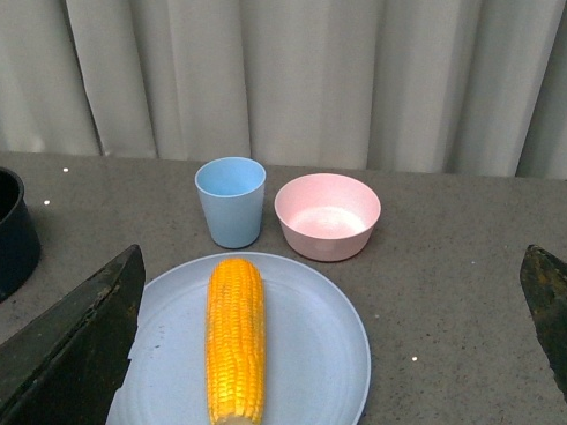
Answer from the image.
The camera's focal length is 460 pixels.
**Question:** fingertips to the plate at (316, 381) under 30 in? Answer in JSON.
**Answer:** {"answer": true}

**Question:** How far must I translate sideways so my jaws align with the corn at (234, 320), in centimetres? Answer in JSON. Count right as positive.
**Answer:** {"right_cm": -5.1}

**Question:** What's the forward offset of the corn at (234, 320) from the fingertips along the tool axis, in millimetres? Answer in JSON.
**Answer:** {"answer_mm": 183}

